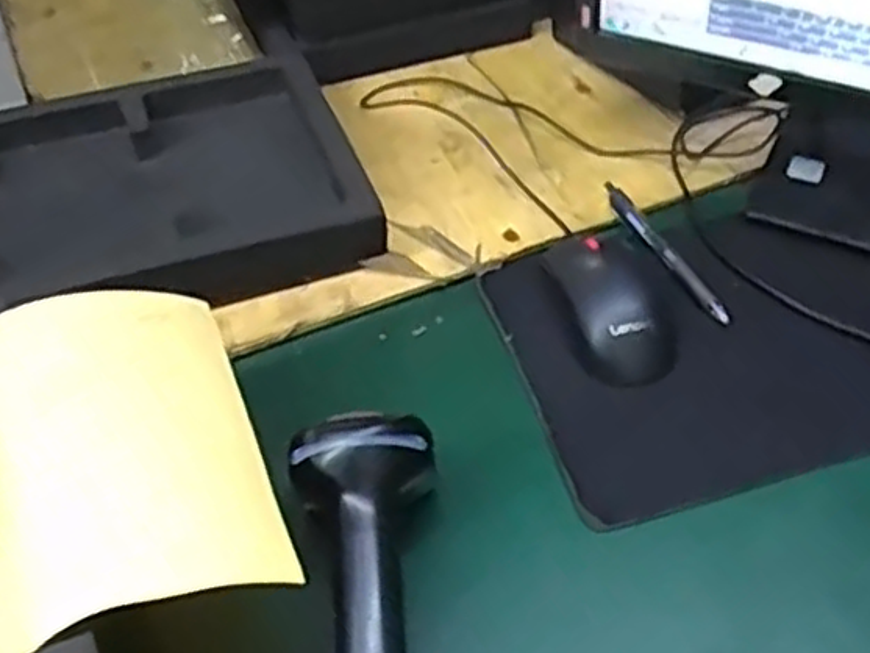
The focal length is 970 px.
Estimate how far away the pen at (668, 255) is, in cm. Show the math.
Opposite edges: (605, 186), (728, 326)
True span across the line of sight: about 12.0 cm
Span in the image = sqrt((728 - 605)^2 + (326 - 186)^2) = 186 px
Depth = focal length * true span / span in the image = 970 * 12.0 / 186 = 62.6 cm
